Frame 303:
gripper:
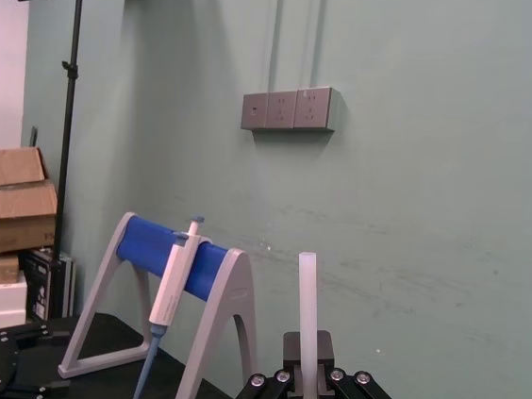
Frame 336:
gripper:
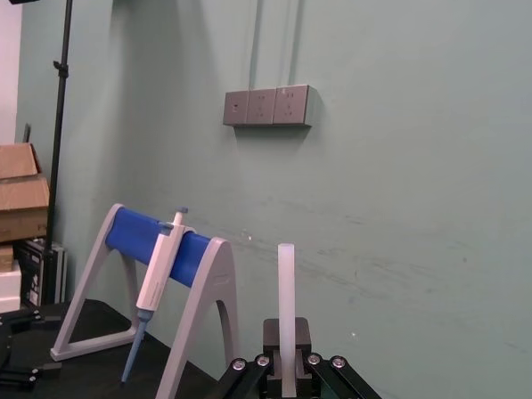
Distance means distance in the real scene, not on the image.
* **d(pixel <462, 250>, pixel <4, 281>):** 1.765 m
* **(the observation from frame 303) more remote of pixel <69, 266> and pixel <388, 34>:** pixel <69, 266>
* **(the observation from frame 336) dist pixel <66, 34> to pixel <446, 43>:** 1.084 m
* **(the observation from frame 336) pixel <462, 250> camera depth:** 0.604 m
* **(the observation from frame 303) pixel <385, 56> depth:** 0.736 m
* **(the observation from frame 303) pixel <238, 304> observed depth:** 0.459 m
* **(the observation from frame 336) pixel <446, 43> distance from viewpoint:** 0.635 m
